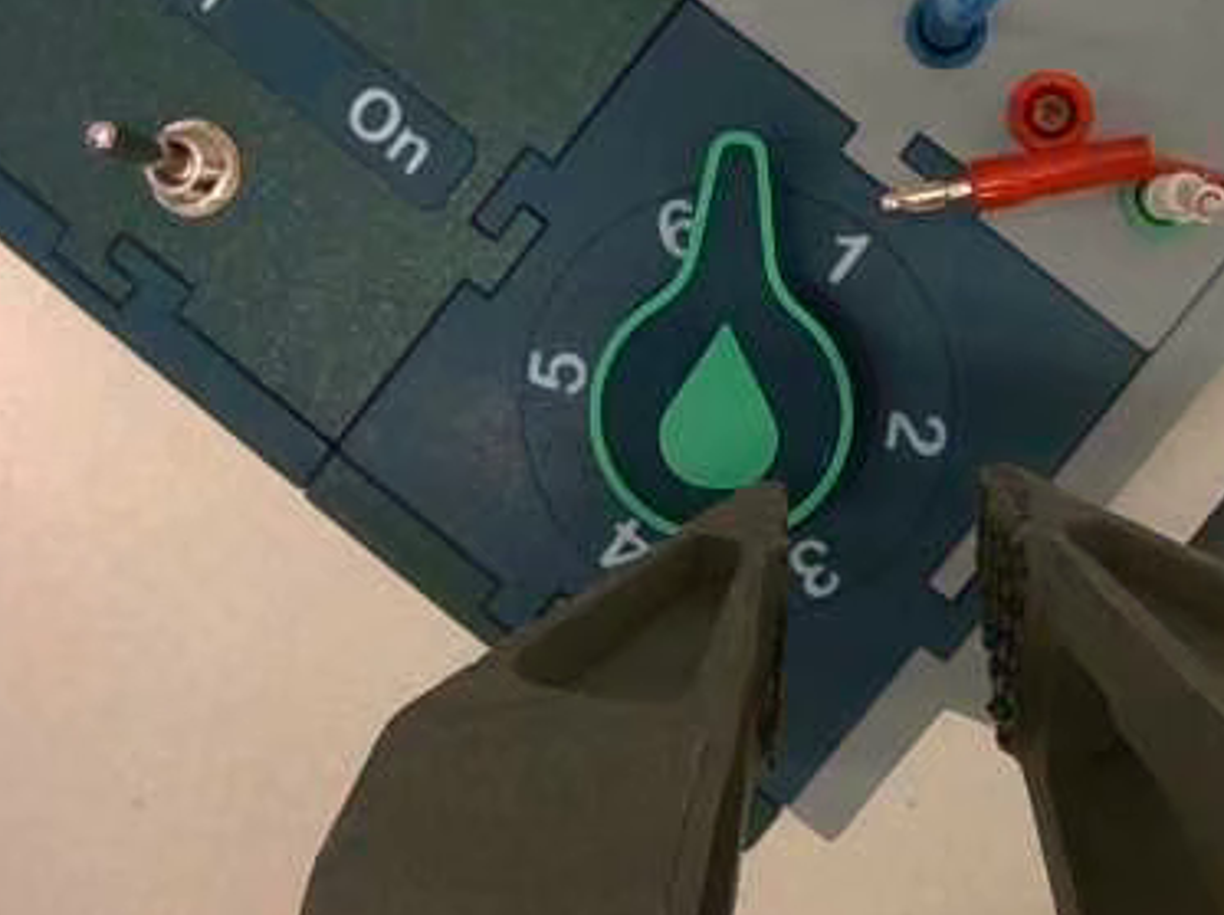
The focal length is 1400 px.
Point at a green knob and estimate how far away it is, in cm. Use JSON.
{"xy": [726, 382], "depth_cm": 21.7}
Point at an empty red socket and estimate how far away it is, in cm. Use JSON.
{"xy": [1045, 103], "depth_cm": 23.2}
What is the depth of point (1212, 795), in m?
0.081
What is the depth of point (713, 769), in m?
0.078
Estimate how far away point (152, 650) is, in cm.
33.5
